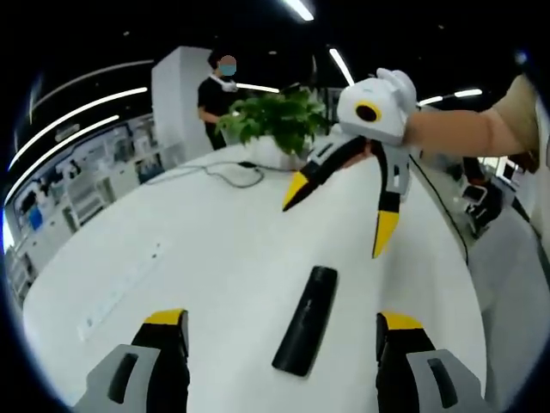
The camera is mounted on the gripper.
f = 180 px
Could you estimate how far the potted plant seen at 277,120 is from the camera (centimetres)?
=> 51.2
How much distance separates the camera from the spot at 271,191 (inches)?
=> 19.8
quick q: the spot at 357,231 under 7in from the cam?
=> No.
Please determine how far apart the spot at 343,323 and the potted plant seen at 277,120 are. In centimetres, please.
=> 55.6
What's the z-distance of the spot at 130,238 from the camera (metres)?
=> 0.341
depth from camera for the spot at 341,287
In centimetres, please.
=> 23.5
